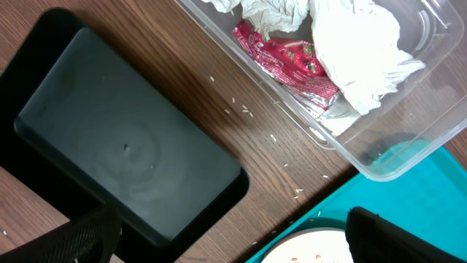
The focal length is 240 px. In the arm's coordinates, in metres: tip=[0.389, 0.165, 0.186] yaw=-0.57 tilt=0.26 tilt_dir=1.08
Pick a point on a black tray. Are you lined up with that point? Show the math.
Black tray: at (44, 158)
Going straight down, the gripper lands at: (236, 129)
Gap right in the picture ≈ -0.244 m
Gap up in the picture ≈ -0.041 m
Picture right, in the arm's axes = (cos(yaw), sin(yaw)) = (cos(-0.57), sin(-0.57)) = (0.842, -0.540)
Picture up, in the arm's axes = (-sin(yaw), cos(yaw)) = (0.540, 0.842)
Move = gap right * picture right + gap up * picture up = -0.244 * (0.842, -0.540) + (-0.041) * (0.540, 0.842) = (-0.228, 0.097) m
Target = tip + move = (0.389, 0.165) + (-0.228, 0.097) = (0.161, 0.262) m
Length of the move = sqrt((-0.228)^2 + 0.097^2) = 0.248 m
Lined up (within 0.02 m)? 0.248 >= 0.02, so no
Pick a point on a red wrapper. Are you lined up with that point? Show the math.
Red wrapper: at (286, 58)
Going straight down, the gripper lands at: (236, 129)
Gap right in the picture ≈ 0.049 m
Gap up in the picture ≈ 0.078 m
Picture right, in the arm's axes = (cos(yaw), sin(yaw)) = (cos(-0.57), sin(-0.57)) = (0.842, -0.540)
Picture up, in the arm's axes = (-sin(yaw), cos(yaw)) = (0.540, 0.842)
Move = gap right * picture right + gap up * picture up = 0.049 * (0.842, -0.540) + 0.078 * (0.540, 0.842) = (0.083, 0.039) m
Target = tip + move = (0.389, 0.165) + (0.083, 0.039) = (0.472, 0.204) m
Length of the move = sqrt(0.083^2 + 0.039^2) = 0.092 m
Lined up (within 0.02 m)? 0.092 >= 0.02, so no
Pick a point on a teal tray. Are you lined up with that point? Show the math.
Teal tray: at (419, 201)
Going straight down, the gripper lands at: (236, 129)
Gap right in the picture ≈ 0.228 m
Gap up in the picture ≈ -0.087 m
Picture right, in the arm's axes = (cos(yaw), sin(yaw)) = (cos(-0.57), sin(-0.57)) = (0.842, -0.540)
Picture up, in the arm's axes = (-sin(yaw), cos(yaw)) = (0.540, 0.842)
Move = gap right * picture right + gap up * picture up = 0.228 * (0.842, -0.540) + (-0.087) * (0.540, 0.842) = (0.145, -0.196) m
Target = tip + move = (0.389, 0.165) + (0.145, -0.196) = (0.534, -0.031) m
Length of the move = sqrt(0.145^2 + (-0.196)^2) = 0.244 m
Lined up (within 0.02 m)? 0.244 >= 0.02, so no
